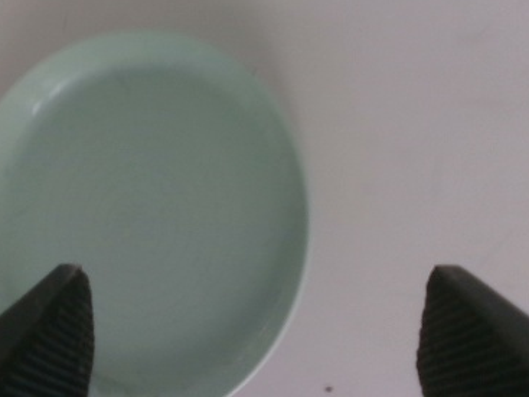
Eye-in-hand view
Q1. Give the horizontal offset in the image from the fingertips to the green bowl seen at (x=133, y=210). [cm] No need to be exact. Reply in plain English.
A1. The lateral shift required before the jaws line up with the green bowl seen at (x=133, y=210) is 5 centimetres to the left.

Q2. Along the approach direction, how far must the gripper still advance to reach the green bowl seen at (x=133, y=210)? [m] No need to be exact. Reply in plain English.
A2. Projected onto the approach axis, the distance from the fingertips to the green bowl seen at (x=133, y=210) comes to 0.19 metres.

